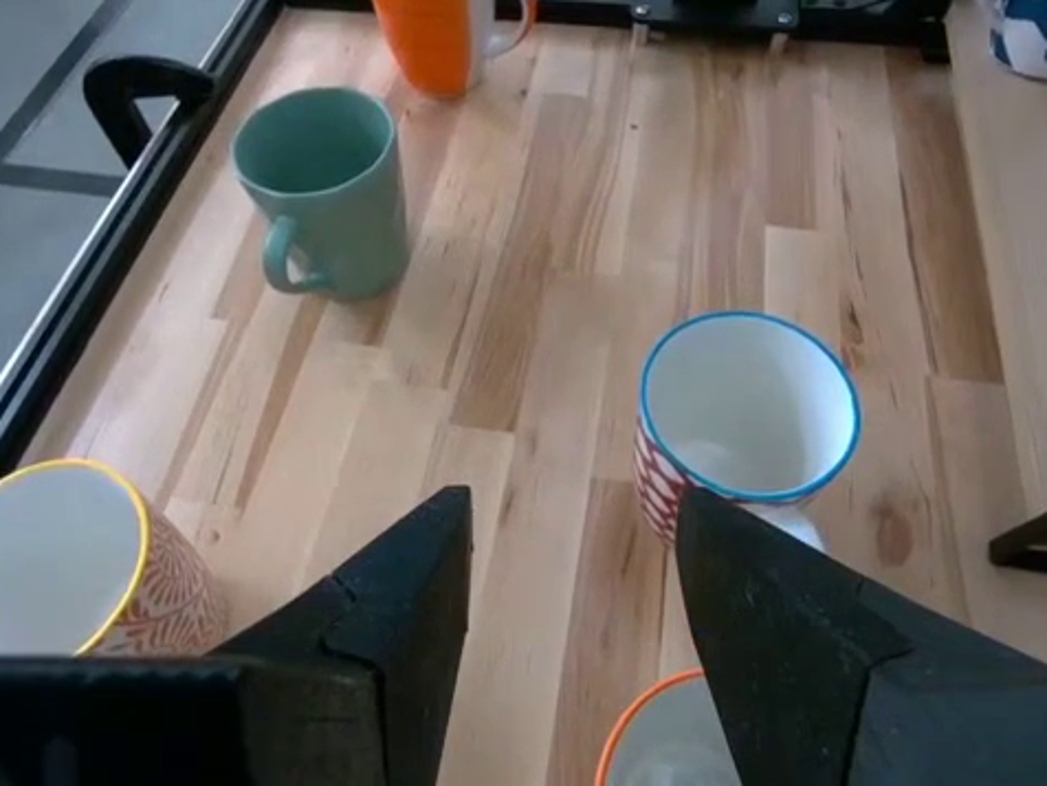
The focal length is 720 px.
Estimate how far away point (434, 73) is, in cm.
52.6
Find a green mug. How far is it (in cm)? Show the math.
Pixel: (317, 161)
Endpoints: (307, 91), (331, 294)
Apparent size = √((331 - 307)² + (294 - 91)²) = 204 px
Physical size ≈ 11.6 cm
Distance = focal length × physical size / apparent size = 720 × 11.6 / 204 = 40.9 cm
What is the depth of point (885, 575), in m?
0.345
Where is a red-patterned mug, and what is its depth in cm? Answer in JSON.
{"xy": [751, 410], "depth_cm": 31.5}
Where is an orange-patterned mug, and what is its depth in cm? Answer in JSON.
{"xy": [62, 573], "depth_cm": 26.5}
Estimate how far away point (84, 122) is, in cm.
183.4
